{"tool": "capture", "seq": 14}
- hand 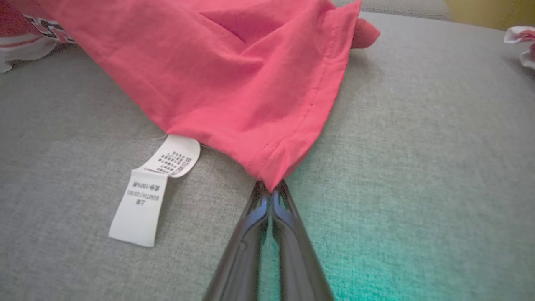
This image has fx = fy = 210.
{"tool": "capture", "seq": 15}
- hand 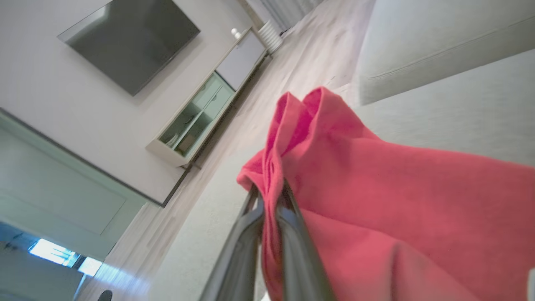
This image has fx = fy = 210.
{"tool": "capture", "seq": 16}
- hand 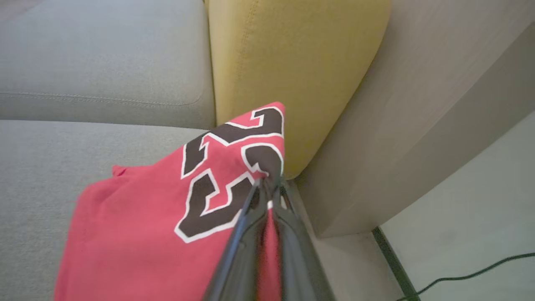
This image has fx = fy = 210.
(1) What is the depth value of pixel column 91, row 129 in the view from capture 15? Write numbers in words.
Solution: One hundred eighty-one centimetres.
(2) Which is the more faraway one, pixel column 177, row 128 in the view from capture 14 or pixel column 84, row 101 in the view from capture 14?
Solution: Pixel column 84, row 101 in the view from capture 14.
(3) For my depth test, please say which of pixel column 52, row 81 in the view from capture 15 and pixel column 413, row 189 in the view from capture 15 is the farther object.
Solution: Pixel column 52, row 81 in the view from capture 15.
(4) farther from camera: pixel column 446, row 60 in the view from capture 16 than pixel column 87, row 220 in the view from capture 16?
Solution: Yes.
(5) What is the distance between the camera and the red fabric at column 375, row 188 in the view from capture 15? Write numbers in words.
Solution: Thirteen centimetres.
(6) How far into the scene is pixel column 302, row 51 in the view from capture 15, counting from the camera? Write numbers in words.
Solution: Two hundred eleven centimetres.
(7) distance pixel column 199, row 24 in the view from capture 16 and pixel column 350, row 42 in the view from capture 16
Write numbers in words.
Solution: Seventy-eight centimetres.
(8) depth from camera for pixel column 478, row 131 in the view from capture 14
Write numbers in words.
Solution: Twelve centimetres.
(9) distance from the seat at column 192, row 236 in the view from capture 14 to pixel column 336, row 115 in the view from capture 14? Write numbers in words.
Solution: Eleven centimetres.
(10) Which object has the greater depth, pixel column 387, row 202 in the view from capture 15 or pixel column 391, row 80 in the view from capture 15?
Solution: Pixel column 391, row 80 in the view from capture 15.
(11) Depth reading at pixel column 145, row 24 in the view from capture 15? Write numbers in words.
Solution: Two hundred nine centimetres.
